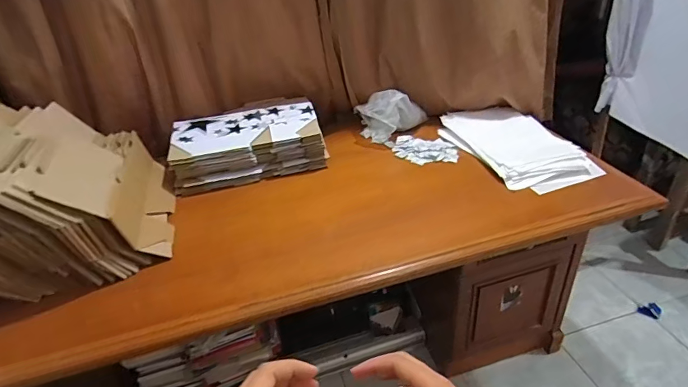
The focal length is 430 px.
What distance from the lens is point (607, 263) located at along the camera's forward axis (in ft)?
6.288

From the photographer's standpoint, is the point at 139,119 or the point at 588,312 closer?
the point at 139,119

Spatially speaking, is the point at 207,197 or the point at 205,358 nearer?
the point at 207,197

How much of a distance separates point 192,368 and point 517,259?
1.103 m

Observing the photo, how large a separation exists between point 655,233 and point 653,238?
24mm

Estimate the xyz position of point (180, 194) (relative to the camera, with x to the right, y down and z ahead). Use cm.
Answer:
(-47.1, 0.3, 125.4)

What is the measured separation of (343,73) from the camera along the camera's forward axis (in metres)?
1.445

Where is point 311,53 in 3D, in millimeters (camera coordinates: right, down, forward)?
(-104, -452, 1407)

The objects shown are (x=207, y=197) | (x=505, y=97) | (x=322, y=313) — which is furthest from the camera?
(x=322, y=313)

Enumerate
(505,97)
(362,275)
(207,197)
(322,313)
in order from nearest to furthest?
(362,275) < (207,197) < (505,97) < (322,313)

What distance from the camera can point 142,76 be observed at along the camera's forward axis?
1.324m

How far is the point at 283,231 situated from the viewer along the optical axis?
1175 mm

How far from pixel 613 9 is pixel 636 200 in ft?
2.468

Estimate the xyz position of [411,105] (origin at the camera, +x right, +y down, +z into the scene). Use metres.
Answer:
(0.221, -0.287, 1.420)

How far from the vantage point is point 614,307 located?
5.749ft

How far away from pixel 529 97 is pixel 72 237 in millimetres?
1335

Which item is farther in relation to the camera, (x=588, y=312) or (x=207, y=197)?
(x=588, y=312)

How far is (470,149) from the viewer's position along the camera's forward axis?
1301 millimetres

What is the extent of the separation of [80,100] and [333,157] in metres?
0.796

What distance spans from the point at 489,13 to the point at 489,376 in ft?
3.885

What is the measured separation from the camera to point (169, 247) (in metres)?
1.026

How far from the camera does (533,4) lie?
1.301 metres

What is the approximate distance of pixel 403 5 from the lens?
1339 mm
